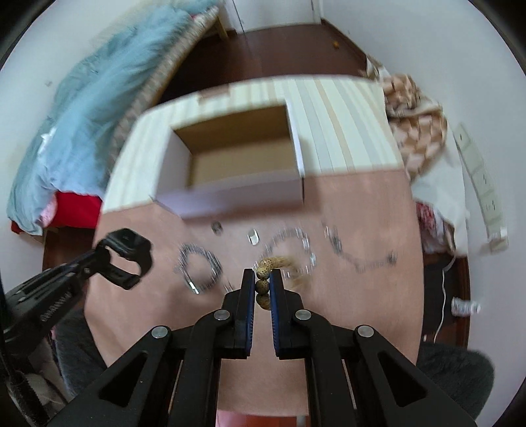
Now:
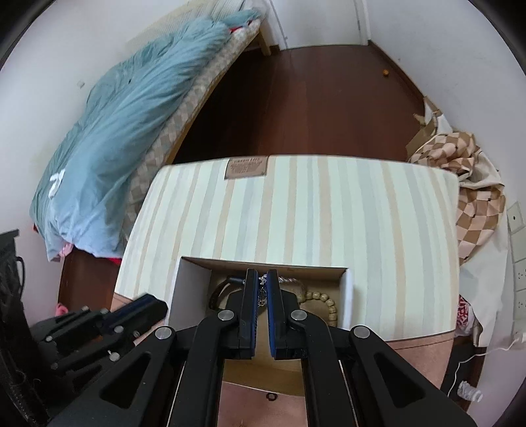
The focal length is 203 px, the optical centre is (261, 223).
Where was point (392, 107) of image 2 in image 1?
[340, 72]
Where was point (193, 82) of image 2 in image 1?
[161, 57]
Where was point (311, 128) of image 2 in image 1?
hidden
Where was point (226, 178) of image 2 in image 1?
[198, 104]
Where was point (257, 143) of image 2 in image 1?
hidden
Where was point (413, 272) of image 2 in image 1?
[347, 130]
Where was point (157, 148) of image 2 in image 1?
[136, 106]
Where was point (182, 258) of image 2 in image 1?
[171, 130]
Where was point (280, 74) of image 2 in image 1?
[237, 53]
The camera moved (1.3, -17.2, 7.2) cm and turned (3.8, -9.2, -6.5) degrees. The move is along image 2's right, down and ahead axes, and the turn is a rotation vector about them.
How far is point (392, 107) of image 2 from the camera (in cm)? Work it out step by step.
In image 1: (340, 72)
Lens distortion: too large to triangulate
Estimated depth ~ 84.2 cm
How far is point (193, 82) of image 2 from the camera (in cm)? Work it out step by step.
In image 1: (161, 57)
Lens distortion: too large to triangulate
Estimated depth ~ 58.2 cm
